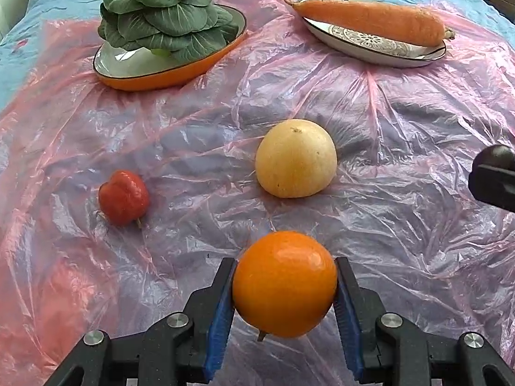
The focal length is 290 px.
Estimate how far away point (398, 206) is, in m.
0.174
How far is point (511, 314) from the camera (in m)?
0.136
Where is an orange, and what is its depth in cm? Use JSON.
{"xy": [284, 286], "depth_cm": 9.0}
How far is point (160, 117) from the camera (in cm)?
20.1
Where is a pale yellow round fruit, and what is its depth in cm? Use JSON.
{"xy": [294, 160], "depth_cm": 16.4}
